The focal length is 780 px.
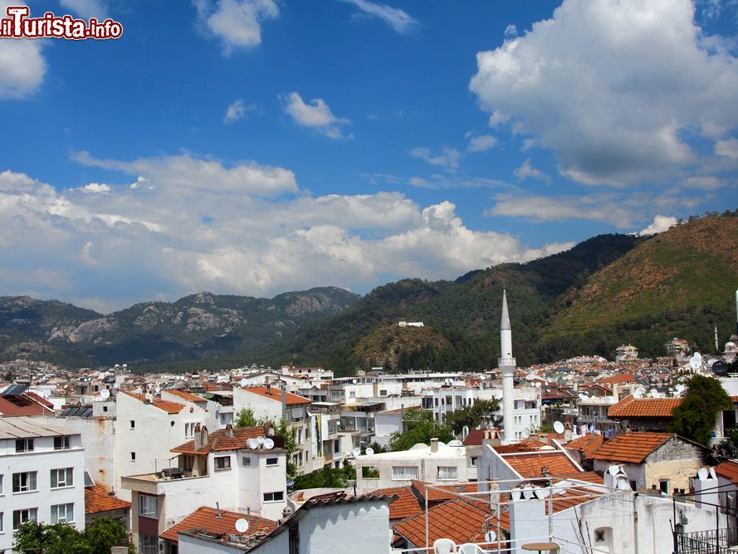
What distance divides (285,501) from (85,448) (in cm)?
1758

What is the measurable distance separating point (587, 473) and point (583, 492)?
6262 mm

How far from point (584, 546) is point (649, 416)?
20.9m

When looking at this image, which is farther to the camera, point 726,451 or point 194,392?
point 194,392

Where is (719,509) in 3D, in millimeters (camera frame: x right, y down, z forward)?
(8207, 5448, 18193)

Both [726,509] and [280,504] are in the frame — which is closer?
[726,509]

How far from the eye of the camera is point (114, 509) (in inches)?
1425

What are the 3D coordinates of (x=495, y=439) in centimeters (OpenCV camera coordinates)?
(690, 890, 4242)

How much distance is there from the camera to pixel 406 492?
27471 millimetres

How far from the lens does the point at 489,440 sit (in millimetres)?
41266

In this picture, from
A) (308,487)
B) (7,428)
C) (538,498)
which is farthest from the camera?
(308,487)

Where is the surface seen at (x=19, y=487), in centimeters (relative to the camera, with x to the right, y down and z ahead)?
(-1430, 860, 3169)

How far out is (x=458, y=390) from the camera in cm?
7333

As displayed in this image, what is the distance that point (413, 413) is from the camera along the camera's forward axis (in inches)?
2670

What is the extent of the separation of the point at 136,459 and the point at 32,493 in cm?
1330

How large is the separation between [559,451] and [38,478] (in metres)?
21.3

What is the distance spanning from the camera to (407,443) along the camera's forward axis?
57.0 meters

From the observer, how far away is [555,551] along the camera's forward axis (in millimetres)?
14219

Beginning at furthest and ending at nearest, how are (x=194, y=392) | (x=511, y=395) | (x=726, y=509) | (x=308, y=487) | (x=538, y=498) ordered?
(x=194, y=392), (x=511, y=395), (x=308, y=487), (x=726, y=509), (x=538, y=498)

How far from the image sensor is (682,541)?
14.3 metres

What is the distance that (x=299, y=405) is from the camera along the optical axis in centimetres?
5602

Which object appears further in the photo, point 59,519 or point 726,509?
point 59,519

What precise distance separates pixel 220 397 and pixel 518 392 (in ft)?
83.3
